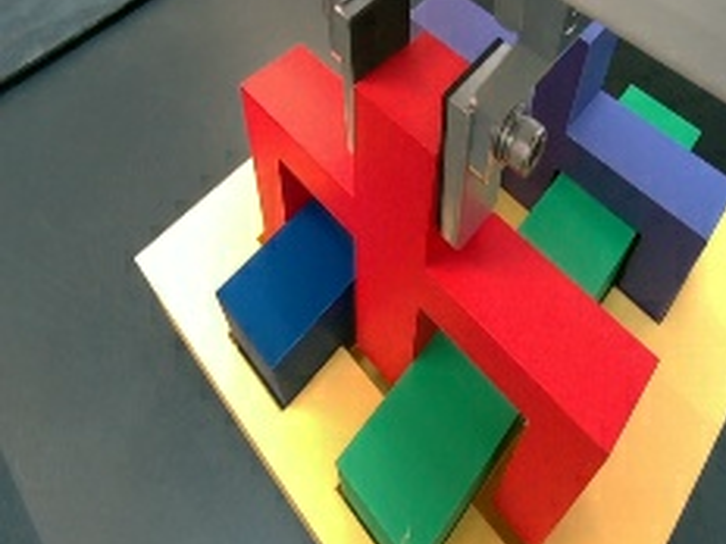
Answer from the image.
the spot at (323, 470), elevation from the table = 2 inches
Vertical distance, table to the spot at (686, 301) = 2 inches
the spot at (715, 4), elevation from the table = 8 inches
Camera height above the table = 10 inches
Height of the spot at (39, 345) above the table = 0 inches
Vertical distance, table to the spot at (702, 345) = 2 inches
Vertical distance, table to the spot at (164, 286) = 2 inches
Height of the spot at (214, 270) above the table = 2 inches
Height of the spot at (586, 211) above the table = 3 inches
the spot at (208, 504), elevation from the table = 0 inches
